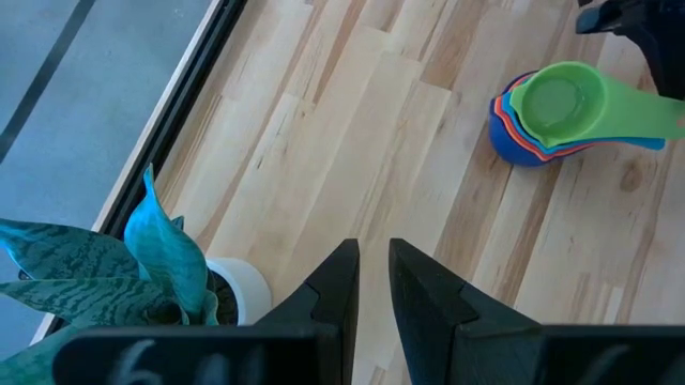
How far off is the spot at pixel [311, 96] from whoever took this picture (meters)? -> 0.401
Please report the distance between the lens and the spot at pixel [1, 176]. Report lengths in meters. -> 1.484
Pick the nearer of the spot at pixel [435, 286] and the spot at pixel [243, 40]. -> spot at pixel [435, 286]
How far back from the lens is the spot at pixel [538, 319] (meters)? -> 0.334
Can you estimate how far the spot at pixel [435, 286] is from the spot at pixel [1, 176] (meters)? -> 2.065
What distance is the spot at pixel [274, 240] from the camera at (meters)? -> 0.374
